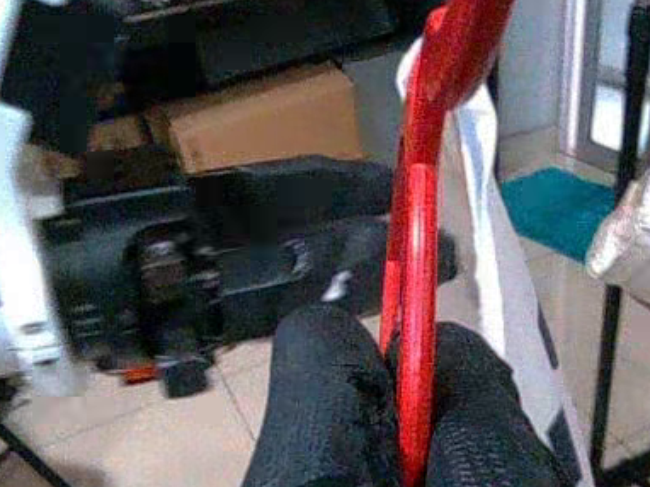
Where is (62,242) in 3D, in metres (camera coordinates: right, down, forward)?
(-0.063, 0.000, 0.167)

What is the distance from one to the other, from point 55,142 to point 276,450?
0.396 ft

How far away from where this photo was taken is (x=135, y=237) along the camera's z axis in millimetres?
166

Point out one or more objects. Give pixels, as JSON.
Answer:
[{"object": "hanger", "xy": [422, 220]}]

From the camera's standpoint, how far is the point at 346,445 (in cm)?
6.3

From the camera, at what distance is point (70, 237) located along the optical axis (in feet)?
0.55

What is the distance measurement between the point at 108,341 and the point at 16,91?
6.3cm

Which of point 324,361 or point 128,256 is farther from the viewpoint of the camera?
point 128,256

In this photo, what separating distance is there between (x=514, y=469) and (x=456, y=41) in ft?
0.14

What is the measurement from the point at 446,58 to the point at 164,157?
12.7 centimetres

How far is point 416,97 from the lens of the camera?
0.07 m

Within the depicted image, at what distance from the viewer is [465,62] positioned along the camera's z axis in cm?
6.9

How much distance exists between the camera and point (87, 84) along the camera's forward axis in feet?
0.52

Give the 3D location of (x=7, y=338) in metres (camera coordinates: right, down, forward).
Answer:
(-0.082, 0.025, 0.178)

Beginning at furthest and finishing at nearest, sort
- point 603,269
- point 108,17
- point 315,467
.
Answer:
1. point 603,269
2. point 108,17
3. point 315,467

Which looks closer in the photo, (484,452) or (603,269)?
(484,452)

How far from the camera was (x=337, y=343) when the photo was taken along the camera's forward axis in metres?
0.08

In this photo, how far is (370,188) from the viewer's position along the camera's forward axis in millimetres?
194
